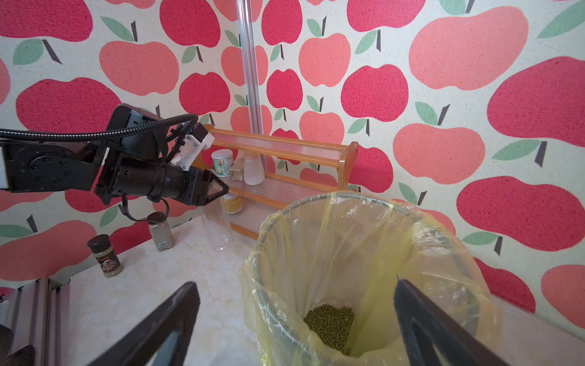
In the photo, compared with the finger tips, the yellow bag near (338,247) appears higher.
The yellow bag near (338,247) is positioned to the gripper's right.
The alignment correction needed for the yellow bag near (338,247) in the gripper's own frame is 0.074m right and 0.169m down.
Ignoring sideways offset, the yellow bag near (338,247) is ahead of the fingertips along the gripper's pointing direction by 0.202m.
